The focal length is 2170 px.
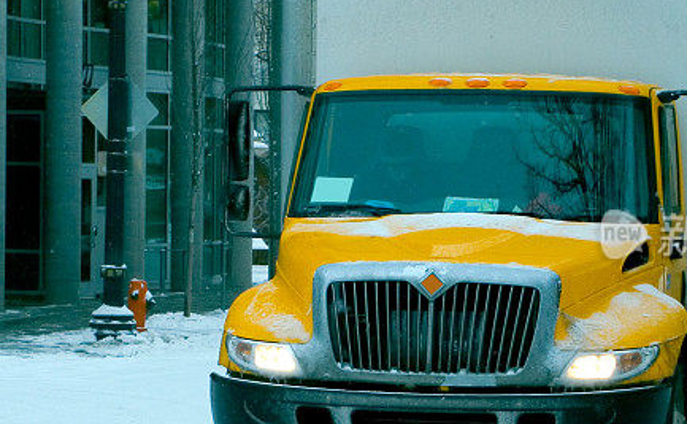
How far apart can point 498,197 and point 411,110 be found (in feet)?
2.29

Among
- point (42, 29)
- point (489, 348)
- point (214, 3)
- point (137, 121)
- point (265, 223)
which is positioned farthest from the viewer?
point (265, 223)

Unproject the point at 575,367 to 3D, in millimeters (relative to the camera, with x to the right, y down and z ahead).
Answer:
(1056, 709, 9905)

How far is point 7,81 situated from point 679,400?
25.5 metres

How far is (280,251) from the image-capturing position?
422 inches

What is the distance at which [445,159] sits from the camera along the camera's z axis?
10877 millimetres

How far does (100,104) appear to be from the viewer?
2595 cm

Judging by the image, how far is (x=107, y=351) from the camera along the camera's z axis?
2421 cm

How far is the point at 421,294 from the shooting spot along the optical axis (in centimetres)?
991

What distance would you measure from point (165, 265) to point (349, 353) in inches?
1192

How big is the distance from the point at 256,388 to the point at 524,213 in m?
1.62

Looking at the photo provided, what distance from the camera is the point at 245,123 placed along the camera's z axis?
11.0m

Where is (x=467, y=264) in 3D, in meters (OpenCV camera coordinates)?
(0.57, 0.24, 9.97)

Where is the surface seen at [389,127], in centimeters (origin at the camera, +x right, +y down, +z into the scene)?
(23, -43, 1100)

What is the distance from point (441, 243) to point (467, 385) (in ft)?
2.35

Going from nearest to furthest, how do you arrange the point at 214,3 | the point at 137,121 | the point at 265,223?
the point at 137,121, the point at 214,3, the point at 265,223

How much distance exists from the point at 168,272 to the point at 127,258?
9.73 feet

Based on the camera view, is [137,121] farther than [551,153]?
Yes

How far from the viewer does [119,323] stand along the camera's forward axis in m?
25.3

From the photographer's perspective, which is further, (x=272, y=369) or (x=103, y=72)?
(x=103, y=72)

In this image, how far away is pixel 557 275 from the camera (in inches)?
393

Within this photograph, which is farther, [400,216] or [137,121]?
[137,121]

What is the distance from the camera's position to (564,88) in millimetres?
11123
